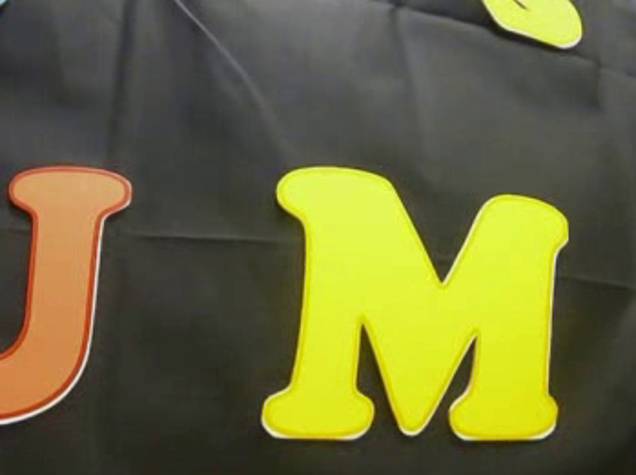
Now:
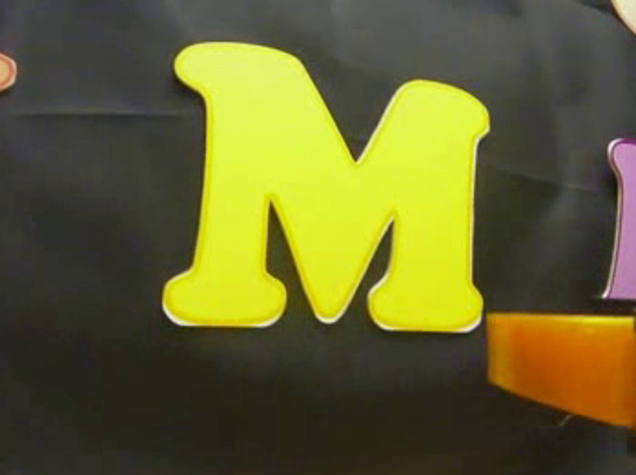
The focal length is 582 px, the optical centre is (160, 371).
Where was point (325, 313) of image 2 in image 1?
[409, 427]
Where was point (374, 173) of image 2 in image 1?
[458, 294]
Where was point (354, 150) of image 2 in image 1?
[440, 271]
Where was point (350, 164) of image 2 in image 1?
[437, 286]
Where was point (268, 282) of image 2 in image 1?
[358, 399]
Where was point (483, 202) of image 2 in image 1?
[561, 315]
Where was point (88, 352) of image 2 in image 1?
[194, 454]
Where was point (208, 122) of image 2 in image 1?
[307, 250]
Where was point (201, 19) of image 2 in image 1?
[299, 140]
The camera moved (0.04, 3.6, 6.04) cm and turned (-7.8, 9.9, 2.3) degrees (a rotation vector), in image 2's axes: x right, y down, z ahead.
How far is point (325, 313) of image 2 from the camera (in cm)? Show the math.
Match in image 1: (409, 427)
Lens distortion: too large to triangulate
Estimated depth ≈ 53.4 cm
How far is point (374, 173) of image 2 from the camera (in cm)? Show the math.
Match in image 1: (458, 294)
Lens distortion: too large to triangulate
Estimated depth ≈ 50.6 cm
